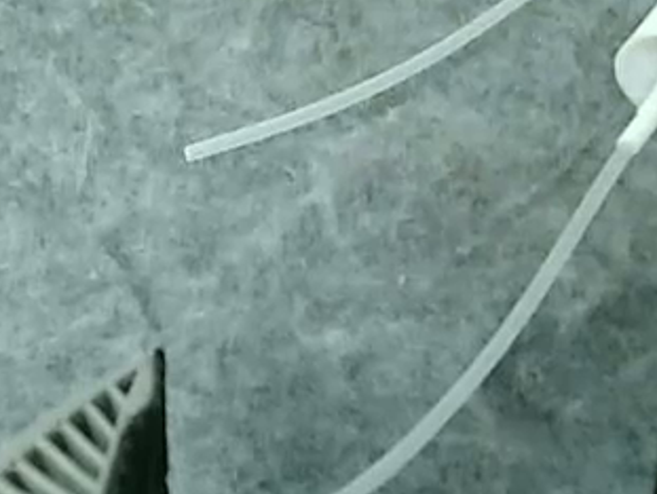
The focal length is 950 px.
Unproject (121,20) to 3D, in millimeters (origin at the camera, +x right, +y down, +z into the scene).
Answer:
(-39, -42, 175)

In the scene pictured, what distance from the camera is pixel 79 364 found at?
15.2cm

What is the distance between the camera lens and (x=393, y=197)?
16.2cm

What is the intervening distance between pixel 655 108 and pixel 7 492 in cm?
11.5

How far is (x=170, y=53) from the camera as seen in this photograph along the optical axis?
0.563 feet

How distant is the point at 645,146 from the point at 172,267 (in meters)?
0.082

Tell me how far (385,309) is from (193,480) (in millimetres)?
41

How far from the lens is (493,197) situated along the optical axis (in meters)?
0.161

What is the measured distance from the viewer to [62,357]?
0.152 meters

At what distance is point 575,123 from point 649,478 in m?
0.059

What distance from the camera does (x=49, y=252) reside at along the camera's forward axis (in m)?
0.158

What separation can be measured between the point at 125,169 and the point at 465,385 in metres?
0.068

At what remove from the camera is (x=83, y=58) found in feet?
0.566

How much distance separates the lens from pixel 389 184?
16.2 centimetres

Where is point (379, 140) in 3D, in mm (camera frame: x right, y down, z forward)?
(9, -18, 165)

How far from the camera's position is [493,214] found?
0.160 meters

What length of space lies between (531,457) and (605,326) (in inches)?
0.97

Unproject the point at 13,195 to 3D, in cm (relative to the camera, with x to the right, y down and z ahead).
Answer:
(-5.5, -0.9, 16.3)
